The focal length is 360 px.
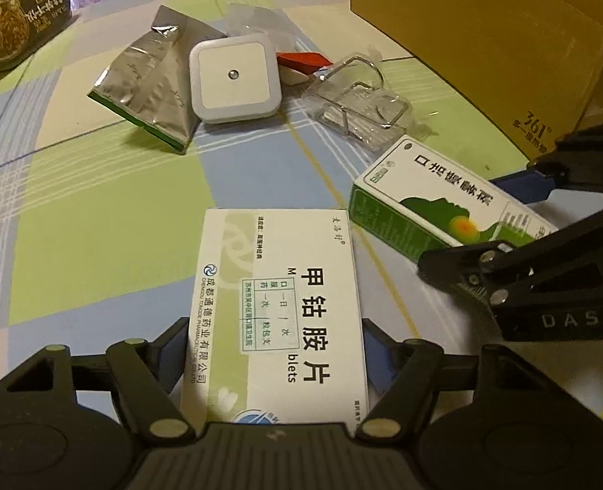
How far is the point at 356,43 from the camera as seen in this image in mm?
344

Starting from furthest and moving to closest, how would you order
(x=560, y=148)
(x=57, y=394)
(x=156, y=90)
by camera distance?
(x=156, y=90) → (x=560, y=148) → (x=57, y=394)

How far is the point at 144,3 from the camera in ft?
1.471

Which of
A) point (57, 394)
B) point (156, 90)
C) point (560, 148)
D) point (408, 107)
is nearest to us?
point (57, 394)

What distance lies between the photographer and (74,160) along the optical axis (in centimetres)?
24.1

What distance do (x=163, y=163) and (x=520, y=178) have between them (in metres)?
0.226

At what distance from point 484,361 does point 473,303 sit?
104mm

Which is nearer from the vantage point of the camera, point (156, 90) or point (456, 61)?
point (156, 90)

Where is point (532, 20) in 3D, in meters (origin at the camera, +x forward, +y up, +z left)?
(0.179, 0.154, -0.166)

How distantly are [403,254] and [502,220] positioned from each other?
0.190ft

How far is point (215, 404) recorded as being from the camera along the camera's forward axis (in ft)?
0.395

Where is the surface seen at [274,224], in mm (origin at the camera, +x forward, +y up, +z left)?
(167, 9, 12)

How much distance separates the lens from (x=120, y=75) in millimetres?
215

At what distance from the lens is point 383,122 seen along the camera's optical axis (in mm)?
254

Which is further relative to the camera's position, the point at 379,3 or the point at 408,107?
the point at 379,3

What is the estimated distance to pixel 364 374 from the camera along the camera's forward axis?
13.0cm

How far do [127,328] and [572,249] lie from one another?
0.657 ft

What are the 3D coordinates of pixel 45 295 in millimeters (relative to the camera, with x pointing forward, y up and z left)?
(175, -31, 150)

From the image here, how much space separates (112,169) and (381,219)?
18.9 centimetres

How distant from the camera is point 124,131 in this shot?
25.9cm

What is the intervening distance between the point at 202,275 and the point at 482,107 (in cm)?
27.1

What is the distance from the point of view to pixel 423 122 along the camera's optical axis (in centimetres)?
26.6

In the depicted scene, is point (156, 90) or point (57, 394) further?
point (156, 90)
